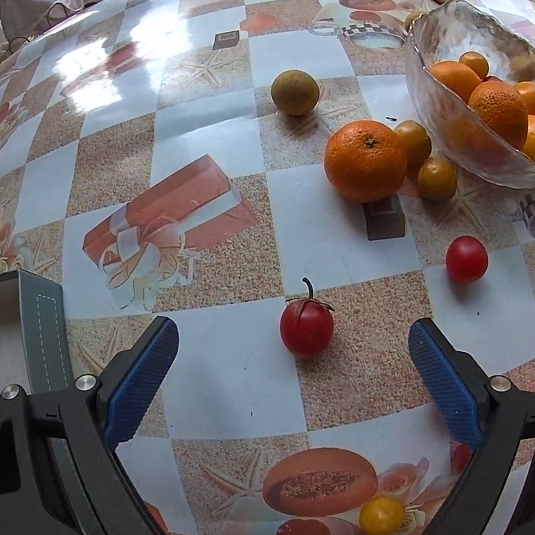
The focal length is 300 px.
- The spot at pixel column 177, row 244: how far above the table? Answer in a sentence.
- Its height is 0.000 m.
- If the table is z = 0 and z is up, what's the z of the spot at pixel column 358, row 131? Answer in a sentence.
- Its height is 0.031 m.
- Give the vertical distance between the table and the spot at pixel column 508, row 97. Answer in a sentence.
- It's 0.058 m up.
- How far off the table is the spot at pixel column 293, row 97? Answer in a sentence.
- Its height is 0.016 m.
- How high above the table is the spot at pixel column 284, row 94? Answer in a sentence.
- Its height is 0.017 m.
